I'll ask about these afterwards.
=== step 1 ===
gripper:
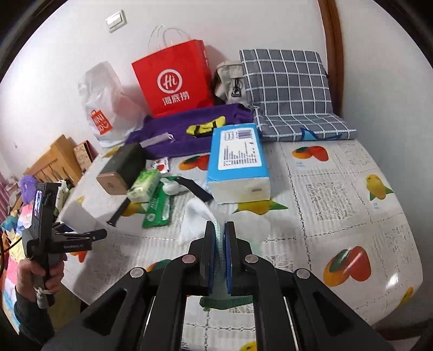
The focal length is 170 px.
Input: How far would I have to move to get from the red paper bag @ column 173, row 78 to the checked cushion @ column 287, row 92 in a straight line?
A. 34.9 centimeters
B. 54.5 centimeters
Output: A. 34.9 centimeters
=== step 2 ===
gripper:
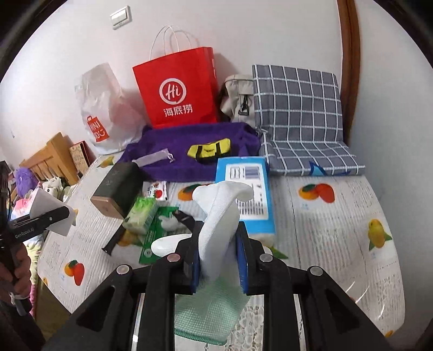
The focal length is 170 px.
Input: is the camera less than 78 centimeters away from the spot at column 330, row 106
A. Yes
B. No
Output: A. Yes
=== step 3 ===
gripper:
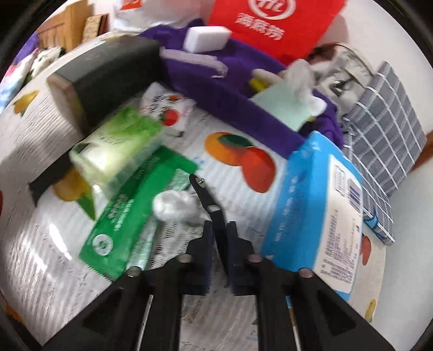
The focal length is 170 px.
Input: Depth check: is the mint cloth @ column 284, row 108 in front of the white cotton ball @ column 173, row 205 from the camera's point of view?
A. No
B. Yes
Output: A. No
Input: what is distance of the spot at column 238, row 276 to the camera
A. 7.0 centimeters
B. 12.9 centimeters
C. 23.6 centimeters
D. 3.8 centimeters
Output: A. 7.0 centimeters
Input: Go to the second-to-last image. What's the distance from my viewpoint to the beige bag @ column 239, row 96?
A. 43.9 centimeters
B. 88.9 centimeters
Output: A. 43.9 centimeters
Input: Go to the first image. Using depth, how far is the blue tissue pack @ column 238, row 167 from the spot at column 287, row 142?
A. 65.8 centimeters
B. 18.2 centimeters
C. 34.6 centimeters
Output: B. 18.2 centimeters
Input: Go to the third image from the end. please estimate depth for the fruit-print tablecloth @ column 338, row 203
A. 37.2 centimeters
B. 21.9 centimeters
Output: B. 21.9 centimeters
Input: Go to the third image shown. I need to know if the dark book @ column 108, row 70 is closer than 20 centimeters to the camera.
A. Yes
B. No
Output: A. Yes
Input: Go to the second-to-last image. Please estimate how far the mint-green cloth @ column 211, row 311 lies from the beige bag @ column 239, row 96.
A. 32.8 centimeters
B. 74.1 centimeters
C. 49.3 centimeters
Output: C. 49.3 centimeters
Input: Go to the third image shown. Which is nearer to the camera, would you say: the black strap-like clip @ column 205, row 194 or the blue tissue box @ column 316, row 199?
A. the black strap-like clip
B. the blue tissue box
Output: B. the blue tissue box
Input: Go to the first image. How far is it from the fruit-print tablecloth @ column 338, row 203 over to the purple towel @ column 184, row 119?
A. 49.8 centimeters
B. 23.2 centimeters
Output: A. 49.8 centimeters
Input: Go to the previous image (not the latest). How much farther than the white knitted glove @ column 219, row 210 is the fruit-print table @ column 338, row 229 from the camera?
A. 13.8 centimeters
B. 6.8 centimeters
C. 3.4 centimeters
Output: A. 13.8 centimeters
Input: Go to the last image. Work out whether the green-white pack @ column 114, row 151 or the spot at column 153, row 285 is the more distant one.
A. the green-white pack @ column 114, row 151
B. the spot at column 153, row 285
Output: A. the green-white pack @ column 114, row 151
